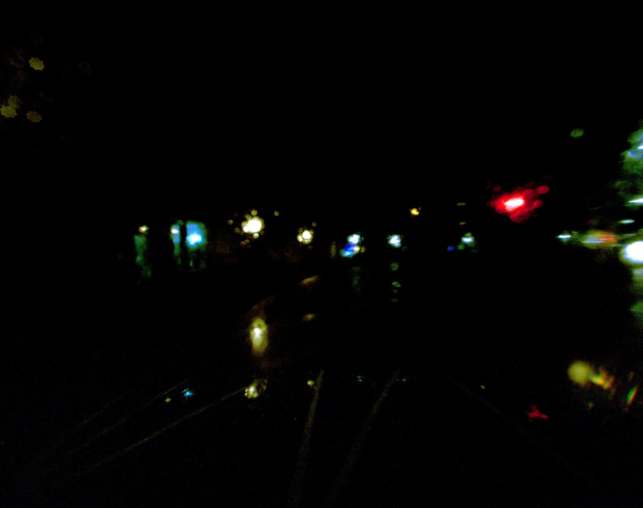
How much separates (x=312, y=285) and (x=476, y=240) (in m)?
43.2

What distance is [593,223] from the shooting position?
45455 millimetres

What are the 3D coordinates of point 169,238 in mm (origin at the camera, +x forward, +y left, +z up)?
(11476, 7809, 939)

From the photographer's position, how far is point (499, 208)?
5651 millimetres

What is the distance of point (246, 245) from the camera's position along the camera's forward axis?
18.4 m

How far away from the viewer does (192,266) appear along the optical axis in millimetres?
13907

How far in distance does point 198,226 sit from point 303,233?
14.3 metres

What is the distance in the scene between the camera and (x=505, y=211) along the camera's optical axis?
5.63 metres

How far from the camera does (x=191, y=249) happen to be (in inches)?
512

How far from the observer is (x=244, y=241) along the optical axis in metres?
18.4

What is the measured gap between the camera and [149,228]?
1043 cm

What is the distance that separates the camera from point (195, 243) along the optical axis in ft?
46.2

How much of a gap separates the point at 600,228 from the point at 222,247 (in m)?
72.1

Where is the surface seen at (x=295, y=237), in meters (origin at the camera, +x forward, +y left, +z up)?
(26.26, 3.20, 2.18)

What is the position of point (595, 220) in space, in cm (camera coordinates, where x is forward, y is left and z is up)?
(4654, -5633, 732)
